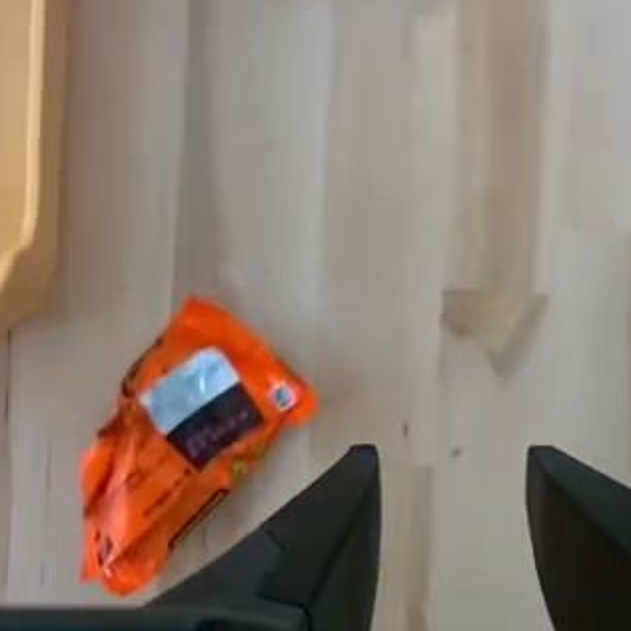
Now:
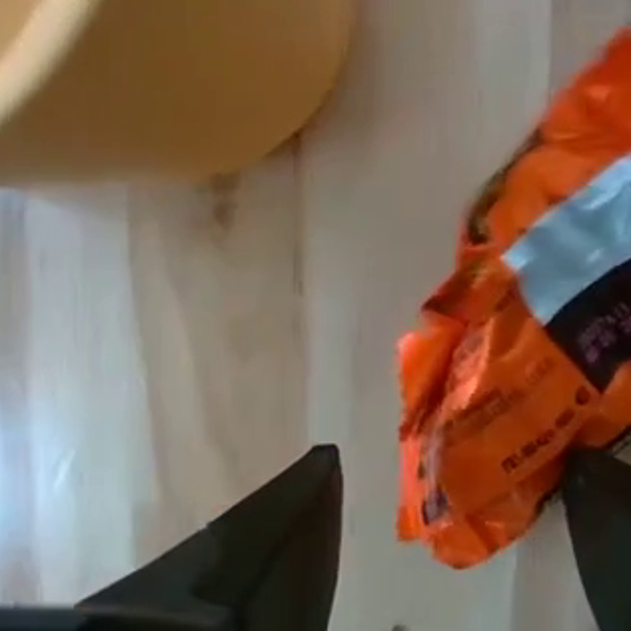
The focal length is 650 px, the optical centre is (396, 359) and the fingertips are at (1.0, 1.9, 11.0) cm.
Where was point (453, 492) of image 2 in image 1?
[115, 536]
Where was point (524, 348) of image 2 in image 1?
[153, 446]
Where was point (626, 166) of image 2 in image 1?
[202, 355]
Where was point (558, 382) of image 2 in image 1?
[173, 464]
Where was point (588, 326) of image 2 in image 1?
[191, 437]
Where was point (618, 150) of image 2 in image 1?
[199, 347]
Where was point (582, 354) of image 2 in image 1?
[188, 452]
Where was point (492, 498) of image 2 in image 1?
[141, 539]
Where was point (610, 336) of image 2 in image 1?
[204, 442]
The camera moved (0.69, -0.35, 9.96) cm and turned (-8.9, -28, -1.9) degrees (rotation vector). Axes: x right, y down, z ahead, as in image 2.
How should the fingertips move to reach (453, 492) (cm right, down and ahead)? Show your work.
In image 1: (115, 536)
Lens distortion: small
With the camera's turn undone = (115, 536) rotated by (8.9, 28, 1.9) degrees = (448, 416)
Shift in y = 416 - 492 = -76 px
Pixels from centre = 416 - 359 = 57 px
Depth = (focal length · move down - pixels from centre · move ahead) / shift = (650 · (-0.35) - 57 · 9.96) / (-76) = (-227.5 - 567.72) / (-76) = -795.22 / (-76) = 10.5 cm
Right of the camera = (x - centre x) · depth / focal length = (453 - 396) · 10.5 / 650 = 0.9 cm
Down from the camera = (y - centre y) · depth / focal length = (492 - 359) · 10.5 / 650 = 2.1 cm
From the fingertips = (right, down, depth) - fingertips = (0.9, 2.1, 10.5) - (1.0, 1.9, 11.0) = (-0.1, 0.2, -0.5) cm
If I closed now, would that point be between the fingertips? yes
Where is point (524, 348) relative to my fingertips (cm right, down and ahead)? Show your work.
In image 1: (153, 446)
Lens distortion: small
With the camera's turn undone = (153, 446) rotated by (8.9, 28, 1.9) degrees = (482, 338)
Shift in x = 482 - 524 = -42 px
Pixels from centre = 482 - 396 = 86 px
Depth = (focal length · move right - pixels from centre · move ahead) / shift = (650 · 0.69 - 86 · 9.96) / (-42) = (448.5 - 856.56) / (-42) = -408.06 / (-42) = 9.7 cm
Right of the camera = (x - centre x) · depth / focal length = (524 - 396) · 9.7 / 650 = 1.9 cm
Down from the camera = (y - centre y) · depth / focal length = (348 - 359) · 9.7 / 650 = -0.2 cm
From the fingertips = (right, down, depth) - fingertips = (1.9, -0.2, 9.7) - (1.0, 1.9, 11.0) = (0.9, -2.1, -1.3) cm
If I closed now, would that point be between the fingertips? no
